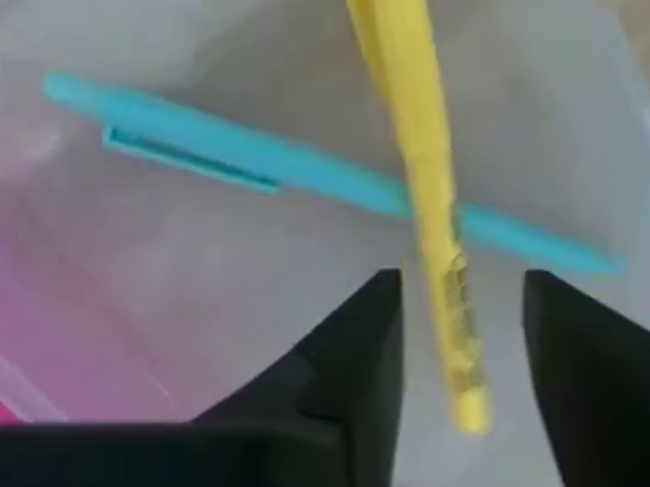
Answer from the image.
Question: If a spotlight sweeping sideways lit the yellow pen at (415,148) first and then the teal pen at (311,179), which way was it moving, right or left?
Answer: left

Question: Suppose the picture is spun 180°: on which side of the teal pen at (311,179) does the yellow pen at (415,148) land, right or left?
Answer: left

